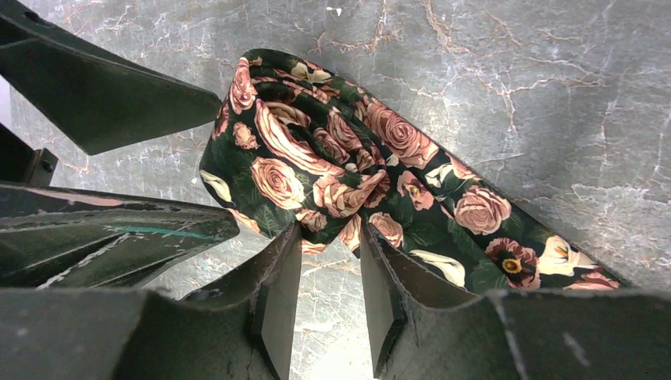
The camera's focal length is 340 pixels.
(1) Q: distance between point (32, 80) and point (193, 27)? I need it in centimetres. Round it. Reply in plain English.
Solution: roughly 10 centimeters
(2) how far is point (554, 150) from point (432, 55) in real life
I need it in centimetres. Round it. Reply in plain English.
Solution: Somewhere around 6 centimeters.
(3) Can you tell how much farther the camera is from point (280, 39) than from point (49, 290)? I need it in centimetres. Round it. Reply in plain English.
Solution: 15 centimeters behind.
(4) Point (554, 150) — depth? I need it in centimetres. Round it. Reply in plain English.
Solution: Roughly 12 centimeters from the viewpoint.
(5) If you measured straight from point (280, 39) to point (49, 290) with a ruler, what would you get? I need it in centimetres. Round it. Reply in plain English.
Solution: About 18 centimeters, straight-line.
(6) Is point (432, 55) less than 30 centimeters out from the lens?
Solution: Yes.
(7) Please compare point (367, 123) and point (193, 27) and say which is nearer to the camera. Reply in plain English.
Solution: Going with point (367, 123).
(8) What's the depth to point (32, 80)? I need it in centimetres. Round it. Reply in plain English.
Solution: Approximately 15 centimeters.
